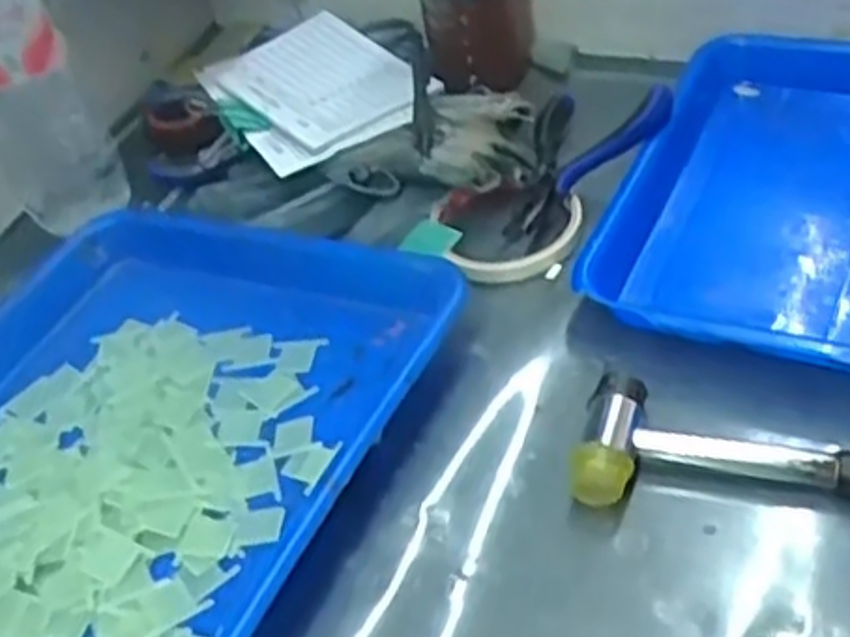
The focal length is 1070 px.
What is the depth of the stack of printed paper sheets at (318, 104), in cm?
67.7
